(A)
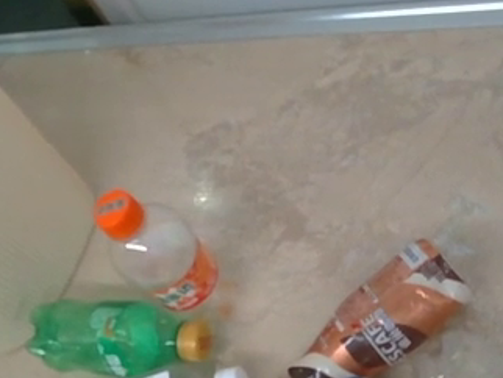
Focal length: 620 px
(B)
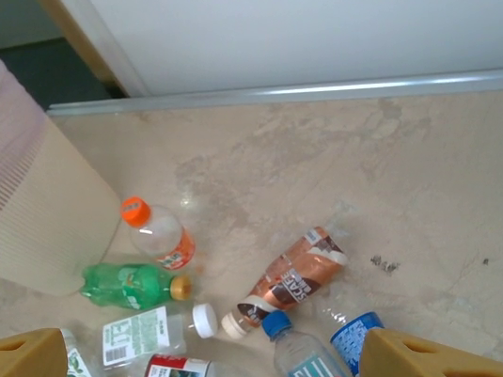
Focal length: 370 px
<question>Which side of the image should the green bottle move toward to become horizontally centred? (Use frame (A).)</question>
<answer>right</answer>
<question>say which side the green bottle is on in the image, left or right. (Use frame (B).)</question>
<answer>left</answer>
